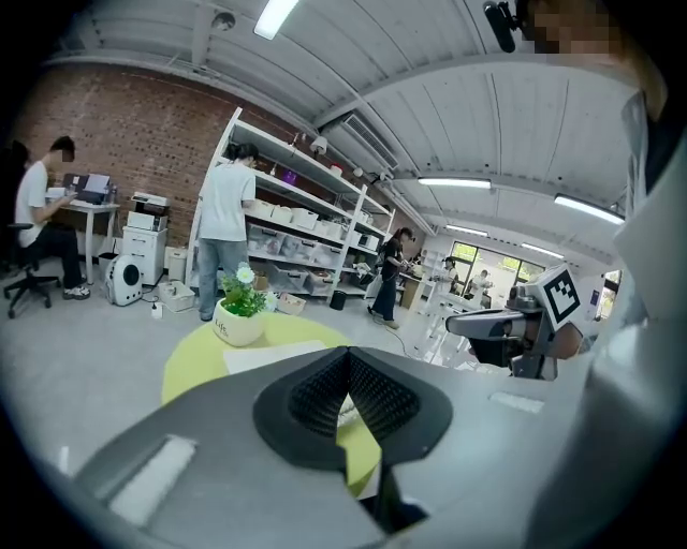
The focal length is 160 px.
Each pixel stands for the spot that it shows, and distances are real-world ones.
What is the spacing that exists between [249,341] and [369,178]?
3.52 meters

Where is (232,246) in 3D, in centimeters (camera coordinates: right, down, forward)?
(-84.3, -16.6, 105.8)

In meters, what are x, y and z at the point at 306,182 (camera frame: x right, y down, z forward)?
(-0.622, -1.354, 2.351)

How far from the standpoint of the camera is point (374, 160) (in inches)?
98.91

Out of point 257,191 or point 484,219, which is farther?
point 484,219

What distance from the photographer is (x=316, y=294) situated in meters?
2.21

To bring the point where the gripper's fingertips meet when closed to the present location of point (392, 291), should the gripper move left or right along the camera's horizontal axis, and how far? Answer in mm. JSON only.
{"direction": "right", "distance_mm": 717}

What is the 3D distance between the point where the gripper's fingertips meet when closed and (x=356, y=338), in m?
1.89

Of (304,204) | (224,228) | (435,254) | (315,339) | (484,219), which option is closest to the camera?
(315,339)

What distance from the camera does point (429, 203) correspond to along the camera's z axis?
4039 millimetres

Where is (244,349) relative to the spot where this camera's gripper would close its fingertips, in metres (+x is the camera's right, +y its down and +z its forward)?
(-0.244, 0.135, 0.208)

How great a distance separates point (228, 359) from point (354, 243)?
2.54 m

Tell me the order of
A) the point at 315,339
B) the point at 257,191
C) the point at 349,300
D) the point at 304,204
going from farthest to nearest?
1. the point at 349,300
2. the point at 304,204
3. the point at 257,191
4. the point at 315,339

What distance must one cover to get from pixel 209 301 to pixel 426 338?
292.5 cm

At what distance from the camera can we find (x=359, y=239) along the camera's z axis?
2.75m

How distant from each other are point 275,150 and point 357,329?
246.3 cm

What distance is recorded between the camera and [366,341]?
1.81m

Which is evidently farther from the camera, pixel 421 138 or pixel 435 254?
pixel 435 254

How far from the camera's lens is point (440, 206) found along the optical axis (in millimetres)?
4092

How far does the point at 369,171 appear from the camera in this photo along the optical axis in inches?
116.44

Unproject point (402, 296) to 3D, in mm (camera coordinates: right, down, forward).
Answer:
(1377, 693, 3833)

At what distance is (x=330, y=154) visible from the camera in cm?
243.8

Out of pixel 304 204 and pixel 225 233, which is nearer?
pixel 225 233

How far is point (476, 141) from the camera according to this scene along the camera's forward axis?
1516 millimetres

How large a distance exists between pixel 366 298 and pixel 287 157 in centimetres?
296.5

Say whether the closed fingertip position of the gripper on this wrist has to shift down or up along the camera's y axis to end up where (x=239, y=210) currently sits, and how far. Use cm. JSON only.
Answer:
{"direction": "up", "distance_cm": 47.4}

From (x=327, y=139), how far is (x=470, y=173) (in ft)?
8.13
